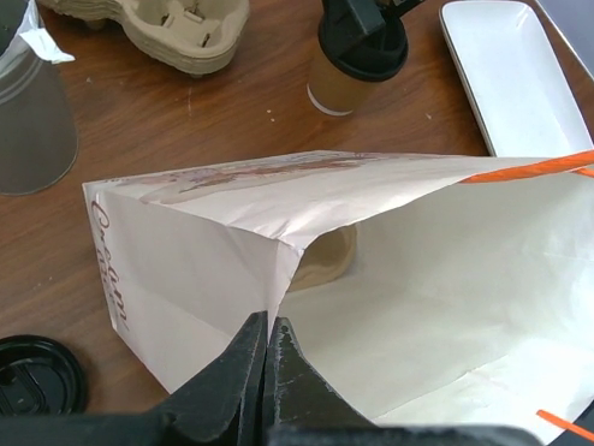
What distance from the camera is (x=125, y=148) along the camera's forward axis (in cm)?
44.6

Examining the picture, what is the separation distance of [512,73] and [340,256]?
37.0 cm

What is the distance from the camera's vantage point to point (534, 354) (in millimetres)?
257

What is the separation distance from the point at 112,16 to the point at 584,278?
0.433 meters

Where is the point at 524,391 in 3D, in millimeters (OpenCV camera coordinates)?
(120, 88, 240)

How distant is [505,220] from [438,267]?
0.061 metres

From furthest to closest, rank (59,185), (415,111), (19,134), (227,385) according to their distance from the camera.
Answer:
1. (415,111)
2. (59,185)
3. (19,134)
4. (227,385)

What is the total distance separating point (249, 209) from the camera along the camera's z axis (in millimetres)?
156

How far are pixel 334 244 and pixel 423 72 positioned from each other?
30.2 cm

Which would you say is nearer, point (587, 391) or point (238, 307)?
point (238, 307)

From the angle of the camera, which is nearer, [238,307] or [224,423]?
[224,423]

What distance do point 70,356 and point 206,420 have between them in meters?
0.334

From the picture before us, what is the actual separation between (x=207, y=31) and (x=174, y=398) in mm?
460

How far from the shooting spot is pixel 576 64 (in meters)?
0.665

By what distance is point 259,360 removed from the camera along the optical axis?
104 mm

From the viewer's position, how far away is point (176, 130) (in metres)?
0.466

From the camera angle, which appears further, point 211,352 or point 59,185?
point 59,185

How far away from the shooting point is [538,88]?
1.947ft

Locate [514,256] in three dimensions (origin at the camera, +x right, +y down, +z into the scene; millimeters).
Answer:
(126, 20, 271)

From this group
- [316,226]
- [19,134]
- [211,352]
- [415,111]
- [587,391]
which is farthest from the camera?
[415,111]

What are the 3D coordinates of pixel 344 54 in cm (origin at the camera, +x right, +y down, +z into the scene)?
(4.2, -14.9, 42.4)

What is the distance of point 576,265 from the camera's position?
0.249m

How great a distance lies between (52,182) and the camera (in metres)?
0.415
